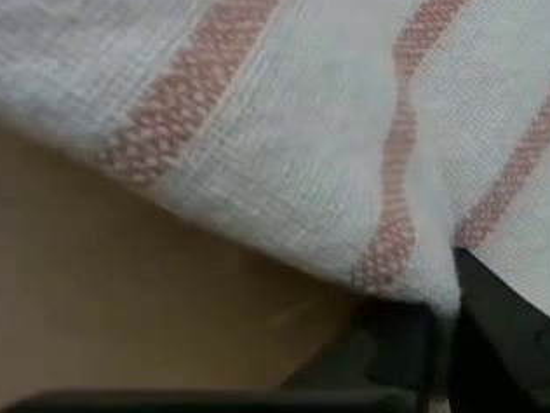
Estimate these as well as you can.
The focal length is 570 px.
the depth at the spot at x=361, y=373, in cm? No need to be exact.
about 6 centimetres
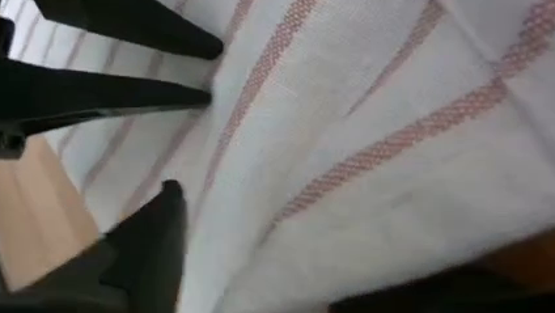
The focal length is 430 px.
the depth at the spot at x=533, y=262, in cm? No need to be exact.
about 9 centimetres
